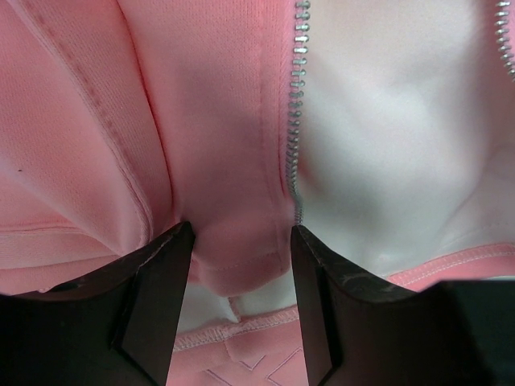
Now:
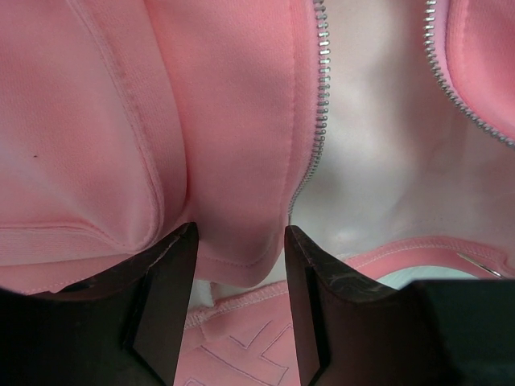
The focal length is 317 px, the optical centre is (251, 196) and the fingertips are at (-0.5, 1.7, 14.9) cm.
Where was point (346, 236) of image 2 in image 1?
[387, 255]
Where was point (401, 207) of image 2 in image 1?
[455, 217]
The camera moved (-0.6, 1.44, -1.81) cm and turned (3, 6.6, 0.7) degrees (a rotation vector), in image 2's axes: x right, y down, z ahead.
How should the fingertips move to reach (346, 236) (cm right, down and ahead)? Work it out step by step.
In image 1: (387, 255)
Lens distortion: small
Without the rotation = (387, 255) rotated by (-3, -6.6, -0.7) degrees = (348, 268)
Disparity in y = 268 - 236 = 32 px
Pixels from centre = 268 - 196 = 72 px
Depth = (focal length * move down - pixels from centre * move ahead) / disparity = (317 * 1.44 - 72 * (-1.81)) / 32 = (456.48 - (-130.32)) / 32 = 586.8 / 32 = 18.3 cm
Right of the camera = (x - centre x) * depth / focal length = (346 - 251) * 18.3 / 317 = 5.5 cm
Down from the camera = (y - centre y) * depth / focal length = (236 - 196) * 18.3 / 317 = 2.3 cm
Offset = (right, down, depth) - fingertips = (5.5, 2.3, 18.3) - (-0.5, 1.7, 14.9) = (6.0, 0.6, 3.4) cm
Between the fingers? no
